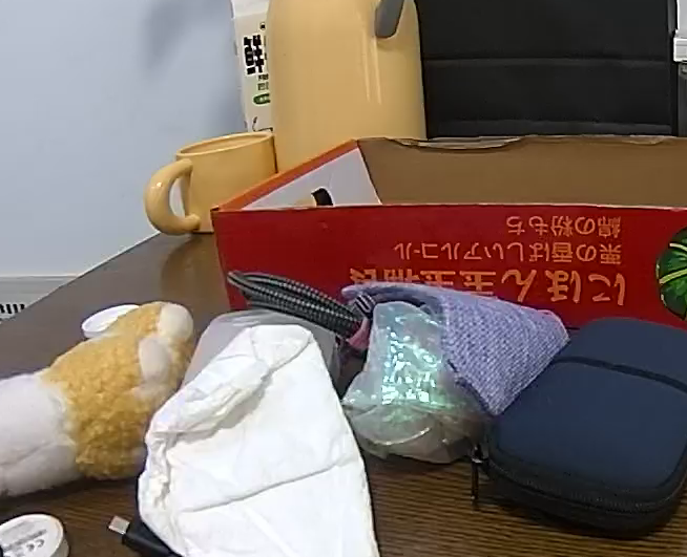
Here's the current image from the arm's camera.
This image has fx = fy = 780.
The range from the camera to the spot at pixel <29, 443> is 31 centimeters.
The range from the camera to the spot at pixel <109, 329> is 35 centimeters.
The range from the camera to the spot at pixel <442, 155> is 63 centimeters.
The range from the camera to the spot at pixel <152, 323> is 35 centimeters.
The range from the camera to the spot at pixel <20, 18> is 115 centimeters.
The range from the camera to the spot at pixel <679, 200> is 57 centimeters.
